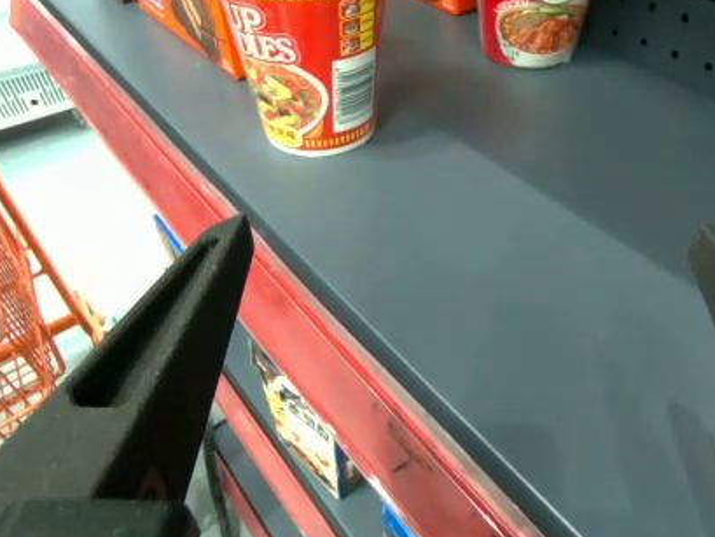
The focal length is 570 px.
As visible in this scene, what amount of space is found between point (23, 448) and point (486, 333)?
17.2 cm

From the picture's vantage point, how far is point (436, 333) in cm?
22.4

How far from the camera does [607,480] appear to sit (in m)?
0.181

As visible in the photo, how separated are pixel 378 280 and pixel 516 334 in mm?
63

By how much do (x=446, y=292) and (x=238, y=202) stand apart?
125mm

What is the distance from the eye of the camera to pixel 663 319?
0.713 ft

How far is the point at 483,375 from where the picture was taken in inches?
8.25

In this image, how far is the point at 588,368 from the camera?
0.206 meters

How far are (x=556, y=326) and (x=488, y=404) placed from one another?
45 millimetres

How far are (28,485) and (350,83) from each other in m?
0.252

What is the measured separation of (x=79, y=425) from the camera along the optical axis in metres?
0.078

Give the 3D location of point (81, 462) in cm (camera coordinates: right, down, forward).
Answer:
(-3.2, 2.3, 7.3)

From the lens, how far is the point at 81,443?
7.6 centimetres

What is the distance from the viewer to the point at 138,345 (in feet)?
0.305

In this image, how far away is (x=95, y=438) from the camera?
76 millimetres

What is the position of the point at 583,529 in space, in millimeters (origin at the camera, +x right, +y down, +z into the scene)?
(71, 82, 174)

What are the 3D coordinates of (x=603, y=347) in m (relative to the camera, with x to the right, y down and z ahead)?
(0.096, 0.031, 0.212)

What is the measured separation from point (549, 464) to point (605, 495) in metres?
0.020
